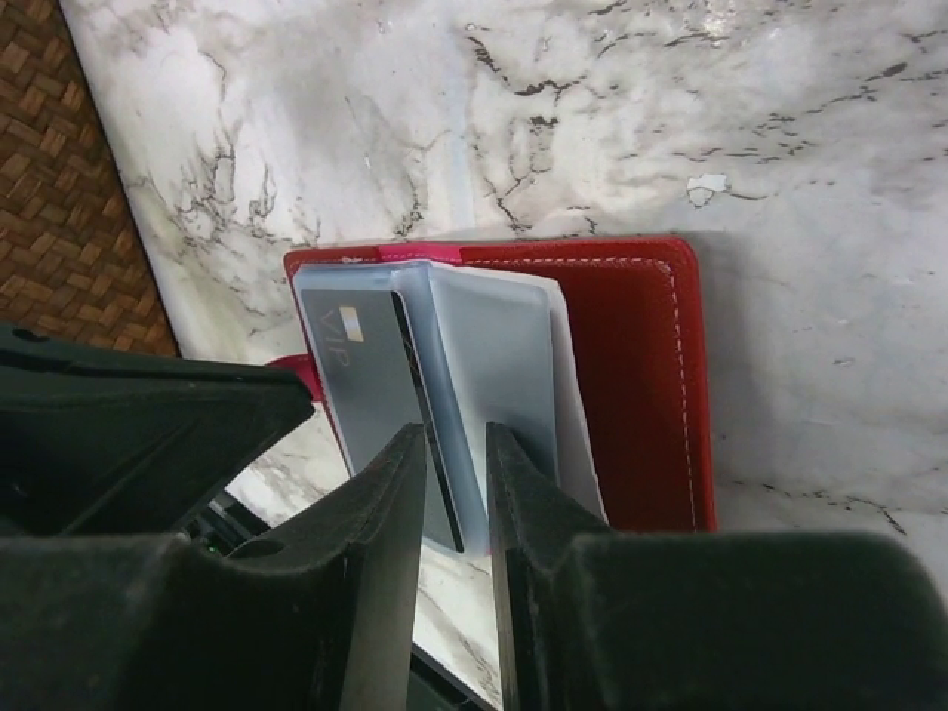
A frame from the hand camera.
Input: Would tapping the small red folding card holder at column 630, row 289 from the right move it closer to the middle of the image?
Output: Yes.
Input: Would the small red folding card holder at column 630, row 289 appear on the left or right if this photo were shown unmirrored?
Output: Right.
